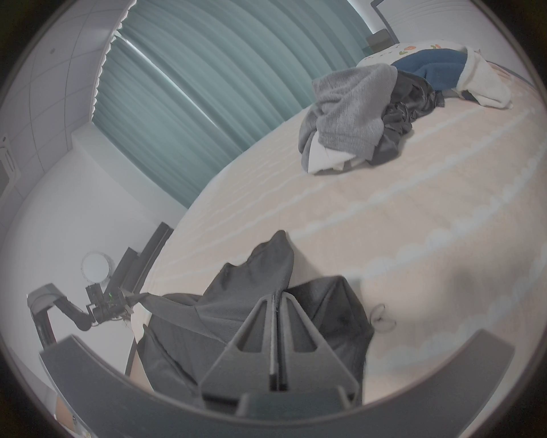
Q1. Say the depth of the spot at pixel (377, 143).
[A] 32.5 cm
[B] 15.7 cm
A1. B

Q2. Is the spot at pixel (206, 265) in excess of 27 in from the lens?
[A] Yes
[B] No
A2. B

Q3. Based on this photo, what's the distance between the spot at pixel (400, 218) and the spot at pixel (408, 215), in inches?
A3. 0.4 in.

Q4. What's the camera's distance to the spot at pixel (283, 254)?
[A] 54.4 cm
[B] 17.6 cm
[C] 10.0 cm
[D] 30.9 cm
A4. B

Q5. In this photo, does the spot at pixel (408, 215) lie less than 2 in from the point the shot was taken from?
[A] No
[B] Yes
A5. A

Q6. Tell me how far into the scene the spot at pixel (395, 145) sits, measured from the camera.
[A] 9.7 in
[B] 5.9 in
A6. B

